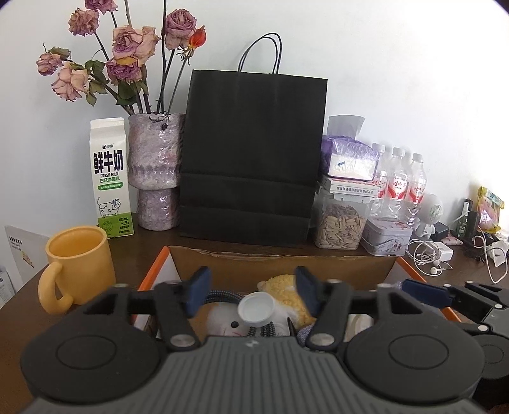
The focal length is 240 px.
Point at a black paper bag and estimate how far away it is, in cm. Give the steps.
Position in the image: (253, 156)
Opposite edges: (182, 148), (318, 162)
Apparent span = sqrt((318 - 182)^2 + (162 - 148)^2) = 137 px
True span ≈ 25.3 cm
Depth = focal length * true span / apparent span = 240 * 25.3 / 137 = 44.3 cm
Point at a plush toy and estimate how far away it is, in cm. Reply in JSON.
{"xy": [286, 287], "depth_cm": 24.7}
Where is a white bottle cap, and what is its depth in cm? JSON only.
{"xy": [256, 308], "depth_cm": 19.1}
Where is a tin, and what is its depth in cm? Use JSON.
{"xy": [386, 237], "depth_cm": 43.7}
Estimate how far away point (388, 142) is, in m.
0.50
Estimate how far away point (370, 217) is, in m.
0.49
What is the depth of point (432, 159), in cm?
51.0
